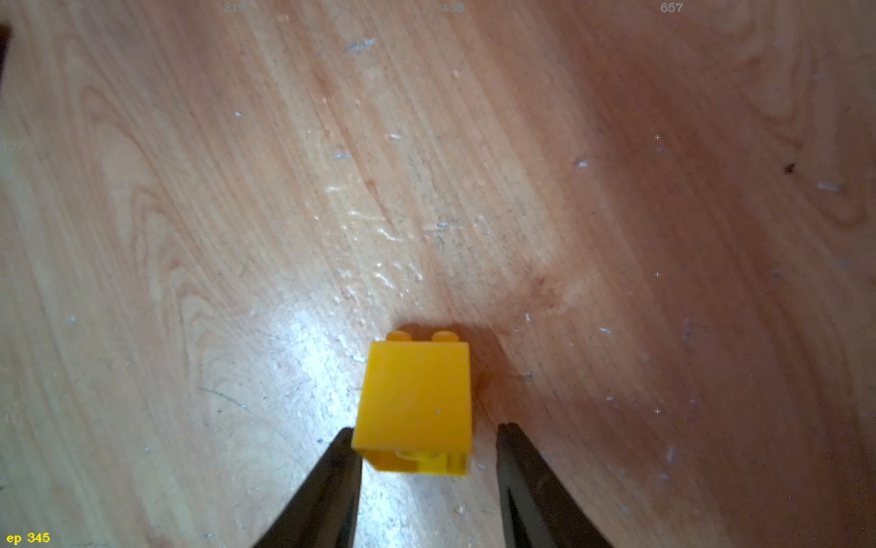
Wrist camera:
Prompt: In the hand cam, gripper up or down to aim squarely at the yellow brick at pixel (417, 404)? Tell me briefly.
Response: Up from the camera's view.

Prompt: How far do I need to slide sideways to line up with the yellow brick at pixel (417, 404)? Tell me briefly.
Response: Maybe 4 mm left.

